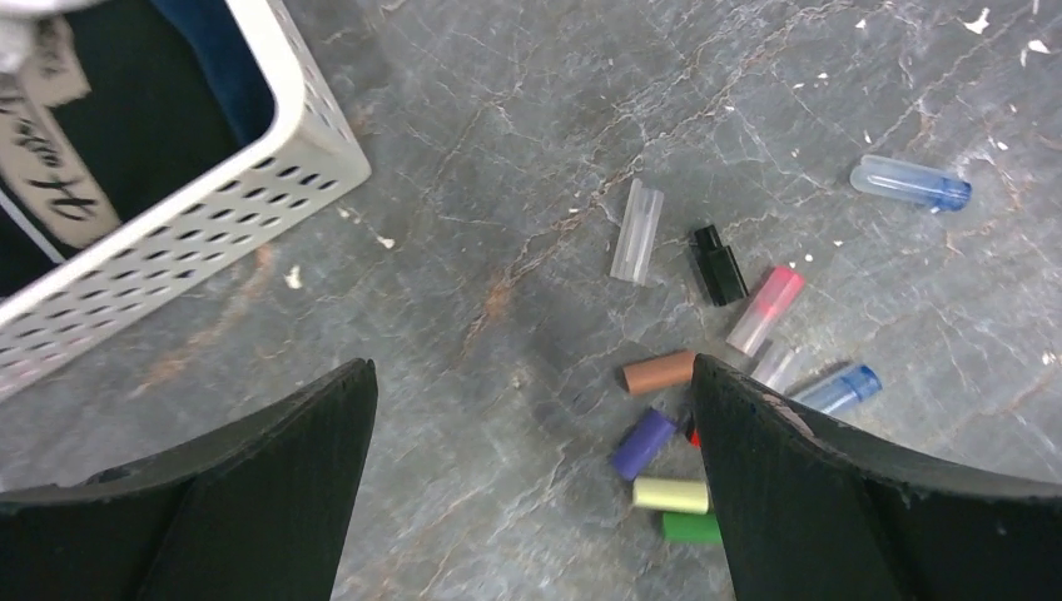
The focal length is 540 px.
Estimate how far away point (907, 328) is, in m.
0.226
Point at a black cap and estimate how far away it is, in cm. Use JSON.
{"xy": [716, 263], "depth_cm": 22.3}
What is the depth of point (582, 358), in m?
0.238
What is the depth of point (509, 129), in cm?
24.0
